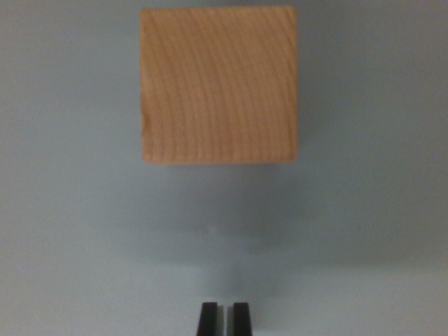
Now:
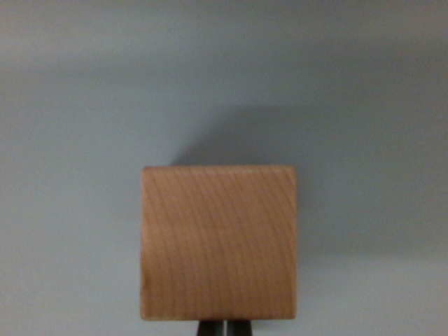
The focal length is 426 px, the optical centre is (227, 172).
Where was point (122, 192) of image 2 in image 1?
out of view
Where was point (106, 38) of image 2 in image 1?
out of view
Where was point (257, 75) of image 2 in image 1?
out of view
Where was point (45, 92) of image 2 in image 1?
out of view
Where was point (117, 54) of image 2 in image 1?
out of view
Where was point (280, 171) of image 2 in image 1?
moved
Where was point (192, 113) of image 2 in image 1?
out of view
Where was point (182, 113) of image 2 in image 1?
out of view
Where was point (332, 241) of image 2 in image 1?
out of view
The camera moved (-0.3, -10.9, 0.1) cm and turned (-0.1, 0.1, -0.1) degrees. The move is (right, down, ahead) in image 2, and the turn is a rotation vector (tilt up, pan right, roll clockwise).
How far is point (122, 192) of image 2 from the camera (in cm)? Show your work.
In image 1: out of view, so can't triangulate
Depth by eye ~ 16.2 cm
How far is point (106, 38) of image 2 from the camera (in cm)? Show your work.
In image 1: out of view, so can't triangulate
Depth by eye ~ 16.1 cm
